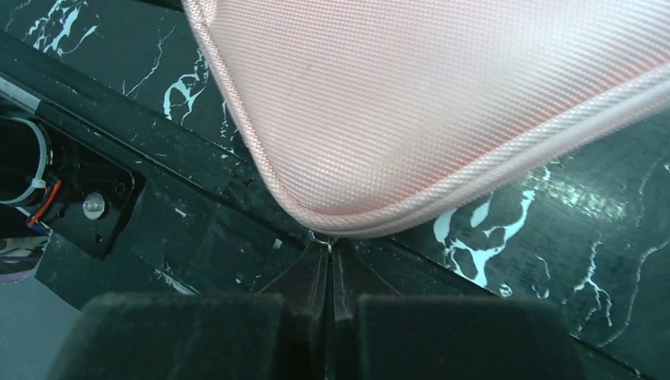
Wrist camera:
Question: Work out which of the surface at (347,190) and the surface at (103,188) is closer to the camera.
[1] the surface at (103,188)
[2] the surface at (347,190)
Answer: [2] the surface at (347,190)

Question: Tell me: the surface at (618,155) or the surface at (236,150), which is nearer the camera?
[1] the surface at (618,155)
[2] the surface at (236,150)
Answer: [1] the surface at (618,155)

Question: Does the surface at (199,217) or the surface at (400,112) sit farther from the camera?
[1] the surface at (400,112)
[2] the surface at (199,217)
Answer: [2] the surface at (199,217)

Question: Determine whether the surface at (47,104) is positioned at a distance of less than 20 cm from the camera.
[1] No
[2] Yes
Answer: [1] No

